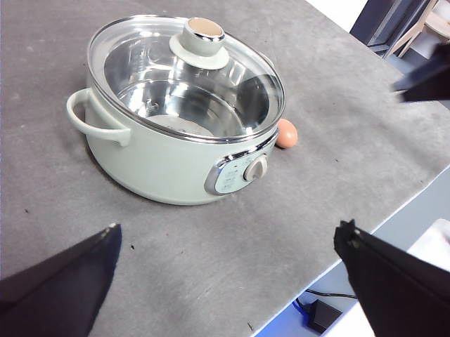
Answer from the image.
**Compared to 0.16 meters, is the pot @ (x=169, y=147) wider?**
yes

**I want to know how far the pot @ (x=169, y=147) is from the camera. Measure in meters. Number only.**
0.325

